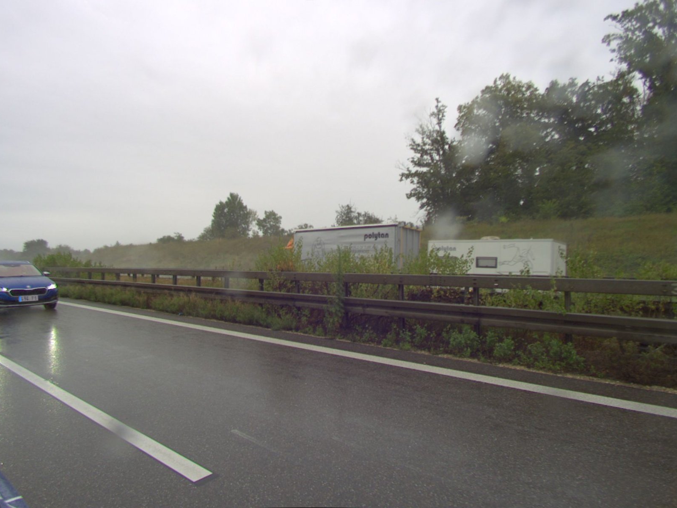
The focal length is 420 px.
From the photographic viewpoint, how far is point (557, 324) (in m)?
5.96

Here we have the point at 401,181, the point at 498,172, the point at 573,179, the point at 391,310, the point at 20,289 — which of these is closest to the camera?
the point at 391,310

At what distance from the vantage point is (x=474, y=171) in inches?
2131

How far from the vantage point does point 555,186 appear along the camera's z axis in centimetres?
4193

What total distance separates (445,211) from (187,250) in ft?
129

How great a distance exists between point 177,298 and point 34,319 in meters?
4.17

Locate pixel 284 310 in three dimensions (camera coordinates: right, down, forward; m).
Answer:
(-1.42, 1.43, 10.91)

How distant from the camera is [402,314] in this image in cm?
743

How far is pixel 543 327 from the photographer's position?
240 inches

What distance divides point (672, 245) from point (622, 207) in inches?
580

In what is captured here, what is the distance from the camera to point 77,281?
16599 mm

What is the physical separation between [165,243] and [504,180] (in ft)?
192

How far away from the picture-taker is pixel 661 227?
96.8 feet

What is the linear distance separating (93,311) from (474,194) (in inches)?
1876

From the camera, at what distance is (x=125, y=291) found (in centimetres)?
1381

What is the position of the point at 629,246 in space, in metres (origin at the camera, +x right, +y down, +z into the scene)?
(18.52, -0.50, 28.09)

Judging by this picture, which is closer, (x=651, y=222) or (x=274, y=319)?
(x=274, y=319)

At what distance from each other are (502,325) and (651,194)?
136 feet

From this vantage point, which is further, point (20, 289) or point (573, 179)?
point (573, 179)

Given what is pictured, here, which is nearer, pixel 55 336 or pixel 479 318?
pixel 479 318

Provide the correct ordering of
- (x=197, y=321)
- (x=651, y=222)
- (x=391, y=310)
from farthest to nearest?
(x=651, y=222)
(x=197, y=321)
(x=391, y=310)

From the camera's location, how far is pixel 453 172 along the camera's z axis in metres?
50.0

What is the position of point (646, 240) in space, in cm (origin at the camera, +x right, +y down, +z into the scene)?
(1958, -82, 2810)
